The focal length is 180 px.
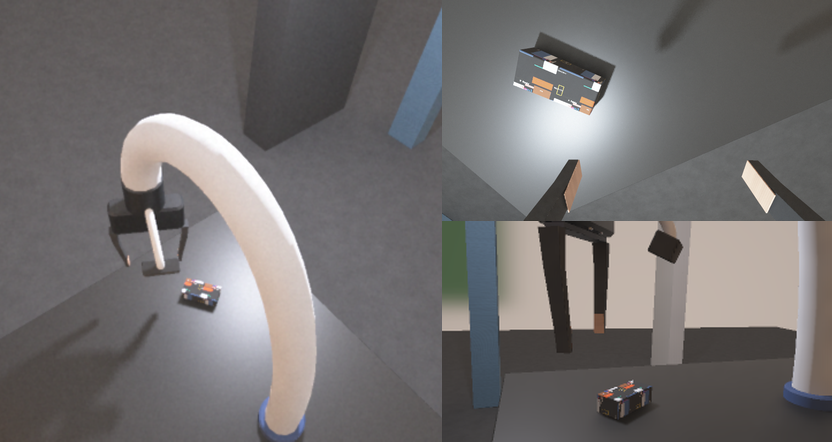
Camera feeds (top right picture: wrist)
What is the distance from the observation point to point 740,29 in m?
0.189

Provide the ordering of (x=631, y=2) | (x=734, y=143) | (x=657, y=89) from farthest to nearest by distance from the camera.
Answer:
(x=734, y=143)
(x=657, y=89)
(x=631, y=2)

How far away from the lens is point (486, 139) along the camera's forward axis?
0.815 feet

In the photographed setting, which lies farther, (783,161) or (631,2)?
(783,161)

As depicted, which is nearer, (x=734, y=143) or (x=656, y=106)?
(x=656, y=106)

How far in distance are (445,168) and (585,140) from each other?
135.1cm

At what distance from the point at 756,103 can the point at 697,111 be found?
70 millimetres

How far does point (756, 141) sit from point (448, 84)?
112.7 cm

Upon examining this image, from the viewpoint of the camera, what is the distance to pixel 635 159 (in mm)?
257

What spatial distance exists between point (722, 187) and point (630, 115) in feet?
3.559

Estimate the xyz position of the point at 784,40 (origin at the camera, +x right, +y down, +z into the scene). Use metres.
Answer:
(0.153, -0.073, 0.192)

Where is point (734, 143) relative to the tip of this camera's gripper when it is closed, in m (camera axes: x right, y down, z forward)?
(0.491, 0.134, 0.841)

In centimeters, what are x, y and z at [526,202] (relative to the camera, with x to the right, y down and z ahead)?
(-17.7, 14.7, 29.5)

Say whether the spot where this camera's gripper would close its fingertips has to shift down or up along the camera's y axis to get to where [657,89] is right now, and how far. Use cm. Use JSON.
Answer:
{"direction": "up", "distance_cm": 6.1}

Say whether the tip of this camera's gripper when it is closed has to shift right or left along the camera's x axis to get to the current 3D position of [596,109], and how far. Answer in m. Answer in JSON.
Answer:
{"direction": "left", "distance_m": 0.066}

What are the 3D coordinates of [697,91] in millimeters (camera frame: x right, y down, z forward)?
(71, -22, 216)

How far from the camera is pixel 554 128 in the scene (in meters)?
0.240

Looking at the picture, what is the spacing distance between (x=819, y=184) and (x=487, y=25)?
5.131 feet

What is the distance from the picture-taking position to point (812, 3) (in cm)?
17.8

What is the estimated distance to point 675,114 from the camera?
0.749ft

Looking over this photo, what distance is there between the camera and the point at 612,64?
205mm

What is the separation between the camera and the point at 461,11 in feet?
0.613

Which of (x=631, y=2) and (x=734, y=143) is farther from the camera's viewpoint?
(x=734, y=143)

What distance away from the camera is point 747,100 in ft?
0.719

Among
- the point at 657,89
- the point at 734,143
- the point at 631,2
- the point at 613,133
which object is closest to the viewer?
the point at 631,2

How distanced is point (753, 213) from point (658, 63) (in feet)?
4.515

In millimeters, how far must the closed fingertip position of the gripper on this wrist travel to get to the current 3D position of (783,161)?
1200
